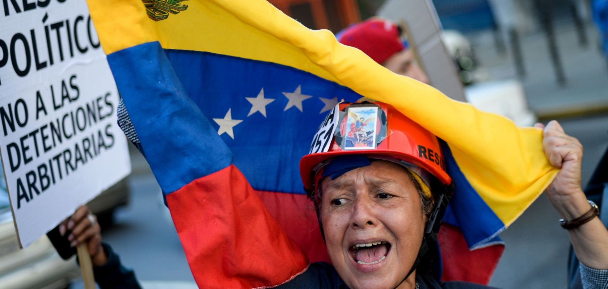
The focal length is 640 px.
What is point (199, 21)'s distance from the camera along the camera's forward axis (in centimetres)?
204

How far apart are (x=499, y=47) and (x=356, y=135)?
1991 centimetres

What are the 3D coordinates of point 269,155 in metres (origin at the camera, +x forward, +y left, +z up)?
(2.34, 0.13, -0.04)

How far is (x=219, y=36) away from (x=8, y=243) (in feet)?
15.8

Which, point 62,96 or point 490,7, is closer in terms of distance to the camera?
point 62,96

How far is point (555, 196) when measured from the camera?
1990 millimetres

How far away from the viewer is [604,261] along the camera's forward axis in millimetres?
1958

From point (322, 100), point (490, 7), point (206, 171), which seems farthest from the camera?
point (490, 7)

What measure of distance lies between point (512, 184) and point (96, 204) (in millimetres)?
8484

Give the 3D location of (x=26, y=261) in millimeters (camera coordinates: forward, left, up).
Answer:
(6113, 2619, -1111)

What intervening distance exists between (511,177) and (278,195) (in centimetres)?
82

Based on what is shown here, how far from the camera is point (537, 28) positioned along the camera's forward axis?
23.4 m

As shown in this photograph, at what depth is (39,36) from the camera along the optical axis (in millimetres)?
2320

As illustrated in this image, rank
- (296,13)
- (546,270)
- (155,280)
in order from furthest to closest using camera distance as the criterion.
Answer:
(296,13)
(155,280)
(546,270)

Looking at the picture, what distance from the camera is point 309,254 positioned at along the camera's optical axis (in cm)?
233

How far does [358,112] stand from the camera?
1.96 metres

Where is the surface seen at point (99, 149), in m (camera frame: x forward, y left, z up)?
(2.67, 0.84, -0.02)

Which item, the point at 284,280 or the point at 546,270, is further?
the point at 546,270

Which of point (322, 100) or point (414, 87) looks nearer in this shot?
point (414, 87)

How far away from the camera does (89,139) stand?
102 inches

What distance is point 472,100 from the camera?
7214mm

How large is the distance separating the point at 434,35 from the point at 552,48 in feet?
31.8

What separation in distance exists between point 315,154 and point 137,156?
64.9 ft
